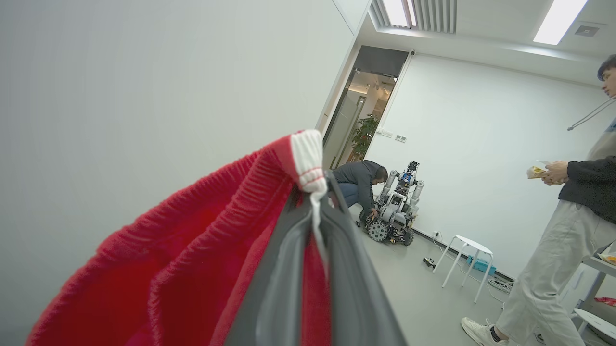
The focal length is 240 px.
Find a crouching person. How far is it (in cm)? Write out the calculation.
Pixel: (359, 185)
Opposite edges: (352, 205), (363, 160)
Apparent size = √((363 - 352)² + (205 - 160)²) = 46 px
Real size ≈ 55.6 cm
Depth = focal length · real size / apparent size = 240 · 55.6 / 46 = 290.1 cm
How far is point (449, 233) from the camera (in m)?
3.48
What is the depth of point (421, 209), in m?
3.74
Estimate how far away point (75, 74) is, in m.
0.41
